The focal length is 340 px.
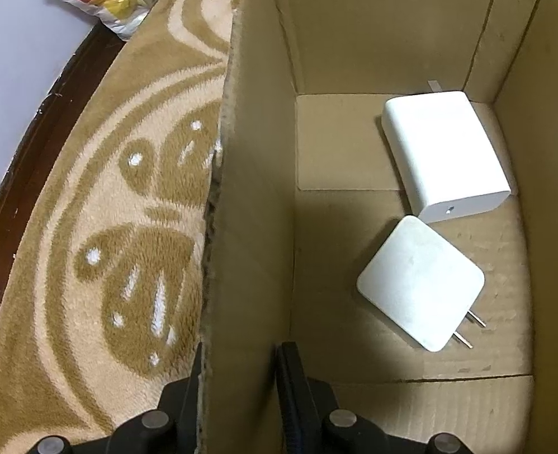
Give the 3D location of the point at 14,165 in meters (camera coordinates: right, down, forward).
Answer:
(-0.769, -0.207, 0.792)

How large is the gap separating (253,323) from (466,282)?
102 mm

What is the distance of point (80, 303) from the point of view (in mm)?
204

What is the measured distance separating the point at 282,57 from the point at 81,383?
23.1 cm

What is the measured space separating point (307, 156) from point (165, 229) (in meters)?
0.099

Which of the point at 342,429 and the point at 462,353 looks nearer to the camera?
the point at 342,429

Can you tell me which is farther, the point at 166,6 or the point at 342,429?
the point at 166,6

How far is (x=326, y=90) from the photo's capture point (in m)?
0.205

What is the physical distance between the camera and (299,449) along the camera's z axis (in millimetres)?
67

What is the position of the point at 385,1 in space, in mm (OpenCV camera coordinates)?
(54, -111, 137)

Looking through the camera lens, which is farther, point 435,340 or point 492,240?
point 492,240

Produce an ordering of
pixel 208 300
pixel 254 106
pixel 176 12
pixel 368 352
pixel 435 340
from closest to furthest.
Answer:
pixel 208 300 → pixel 254 106 → pixel 435 340 → pixel 368 352 → pixel 176 12

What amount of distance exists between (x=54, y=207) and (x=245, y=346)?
0.780 feet

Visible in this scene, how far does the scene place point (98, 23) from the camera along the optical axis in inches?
37.02

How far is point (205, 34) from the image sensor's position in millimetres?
276

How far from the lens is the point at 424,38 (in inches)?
6.08

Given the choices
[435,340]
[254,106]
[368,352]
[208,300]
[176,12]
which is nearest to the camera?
[208,300]

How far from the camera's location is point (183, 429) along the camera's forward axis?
7.1 centimetres

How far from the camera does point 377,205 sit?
0.587 ft

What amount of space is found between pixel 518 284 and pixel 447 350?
0.057 meters

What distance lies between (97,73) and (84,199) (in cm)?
104.5

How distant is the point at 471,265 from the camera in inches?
5.59

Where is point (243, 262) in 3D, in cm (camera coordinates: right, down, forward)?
(-0.9, 0.9, 8.9)
